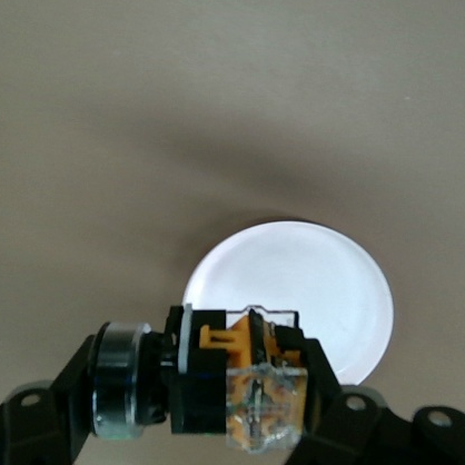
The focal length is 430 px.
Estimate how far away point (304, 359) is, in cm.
14.1
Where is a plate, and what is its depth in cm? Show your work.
Pixel: (322, 282)
Endpoints: (215, 245), (391, 333)
Size in the image = √((391 − 215)² + (333 − 245)²) = 197 px
Actual size ≈ 17.3 cm
Distance from the camera = focal length × actual size / size in the image = 430 × 17.3 / 197 = 37.8 cm
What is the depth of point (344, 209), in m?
0.374
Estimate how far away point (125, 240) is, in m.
0.394
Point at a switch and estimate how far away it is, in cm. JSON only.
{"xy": [238, 382], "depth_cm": 12.2}
